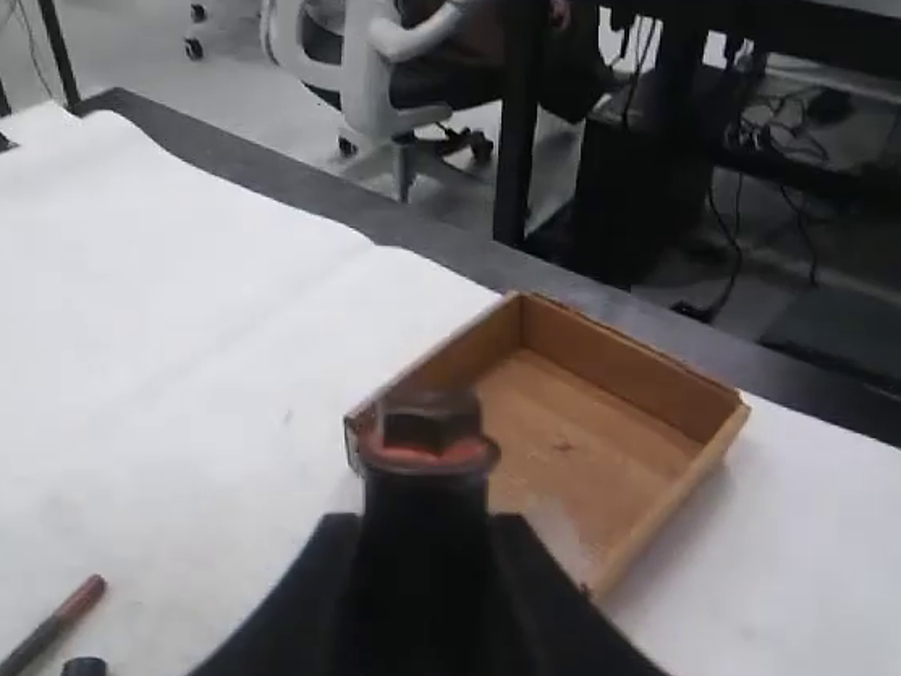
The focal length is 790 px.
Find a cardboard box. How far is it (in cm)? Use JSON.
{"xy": [594, 424], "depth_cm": 46.3}
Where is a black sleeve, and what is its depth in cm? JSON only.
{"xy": [421, 536], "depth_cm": 10.3}
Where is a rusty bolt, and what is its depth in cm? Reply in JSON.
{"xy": [421, 427], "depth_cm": 10.6}
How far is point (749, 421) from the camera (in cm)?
46.5
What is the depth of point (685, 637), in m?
0.363
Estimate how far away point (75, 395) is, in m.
0.479
